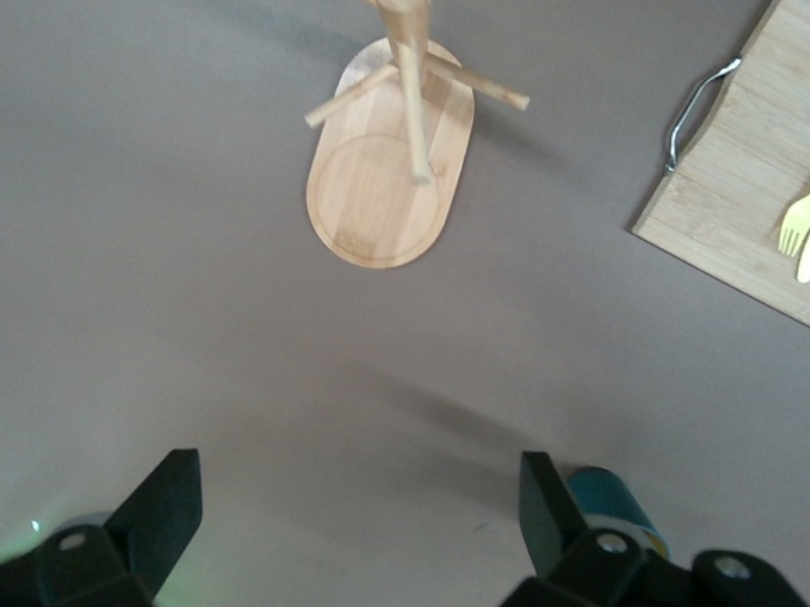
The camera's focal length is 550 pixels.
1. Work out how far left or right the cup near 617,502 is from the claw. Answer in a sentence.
The left-right offset of the cup near 617,502 with respect to the end effector is 22.5 centimetres right.
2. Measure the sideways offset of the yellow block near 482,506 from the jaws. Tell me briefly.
I can't find the yellow block in this picture.
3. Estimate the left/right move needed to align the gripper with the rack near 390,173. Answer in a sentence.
To be in line with the rack near 390,173, the fingertips should slide 0.6 centimetres right.
